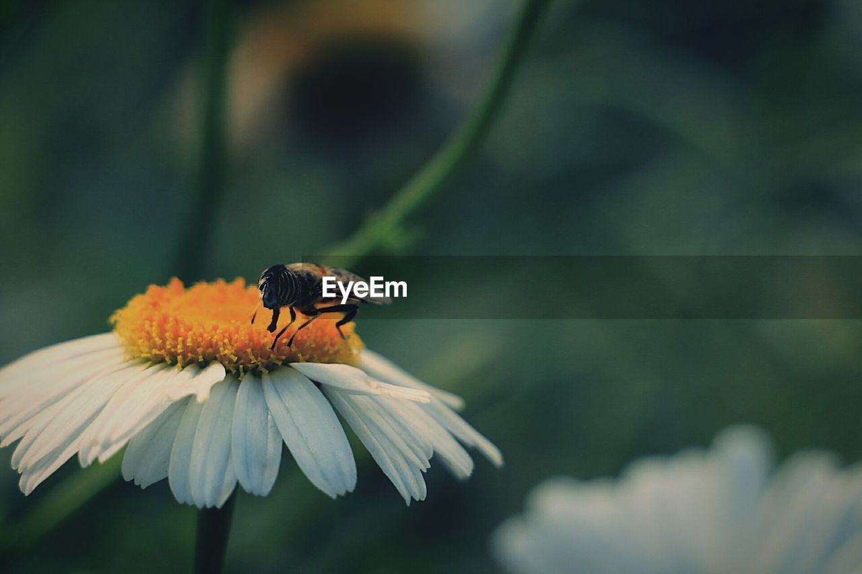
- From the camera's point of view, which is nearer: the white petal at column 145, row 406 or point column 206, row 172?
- the white petal at column 145, row 406
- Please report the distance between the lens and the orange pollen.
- about 9.1 cm
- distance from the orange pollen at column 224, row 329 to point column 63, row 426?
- about 1.4 cm
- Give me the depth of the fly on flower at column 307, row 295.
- about 9.6 cm
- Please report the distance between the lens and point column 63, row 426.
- about 8.4 cm
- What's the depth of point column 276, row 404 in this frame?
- about 8.5 cm
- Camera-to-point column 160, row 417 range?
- about 8.3 cm
